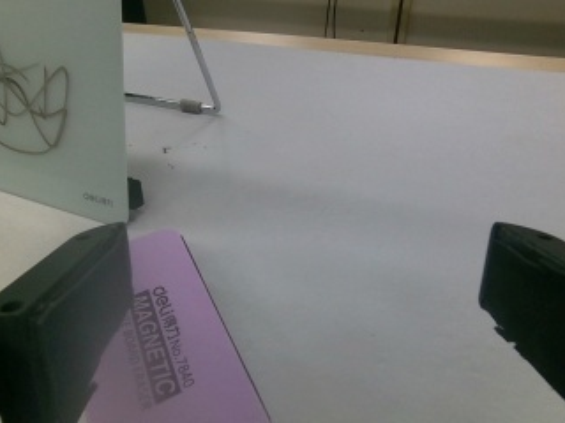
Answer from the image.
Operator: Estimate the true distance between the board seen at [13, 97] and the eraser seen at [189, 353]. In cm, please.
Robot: ~19.5 cm
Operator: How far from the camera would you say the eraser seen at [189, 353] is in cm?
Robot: ~13.4 cm
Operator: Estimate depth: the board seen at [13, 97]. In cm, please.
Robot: ~22.2 cm
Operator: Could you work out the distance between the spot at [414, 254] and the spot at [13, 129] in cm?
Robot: ~24.7 cm
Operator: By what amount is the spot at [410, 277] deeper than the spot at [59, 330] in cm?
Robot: ~12.8 cm
